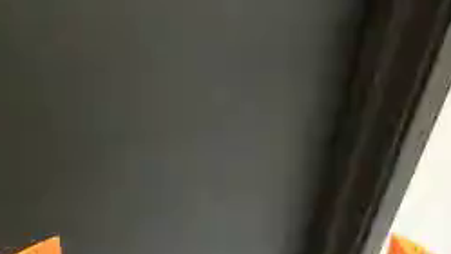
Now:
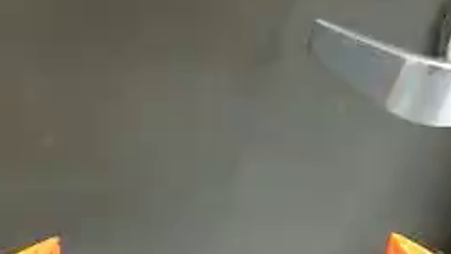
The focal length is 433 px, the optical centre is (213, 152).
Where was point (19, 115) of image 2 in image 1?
out of view
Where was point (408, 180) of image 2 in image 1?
out of view
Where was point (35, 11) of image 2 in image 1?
out of view
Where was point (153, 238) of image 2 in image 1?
[134, 1]
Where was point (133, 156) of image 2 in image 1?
out of view
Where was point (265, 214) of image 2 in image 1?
out of view
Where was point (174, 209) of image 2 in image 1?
out of view
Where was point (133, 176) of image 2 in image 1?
out of view
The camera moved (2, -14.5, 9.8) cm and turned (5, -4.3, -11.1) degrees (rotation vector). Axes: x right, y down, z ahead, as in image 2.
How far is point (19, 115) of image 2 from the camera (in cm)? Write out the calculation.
In image 1: out of view, so can't triangulate
Depth ≈ 19.0 cm
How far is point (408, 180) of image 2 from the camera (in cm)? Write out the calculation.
In image 1: out of view, so can't triangulate
Depth ≈ 27.6 cm
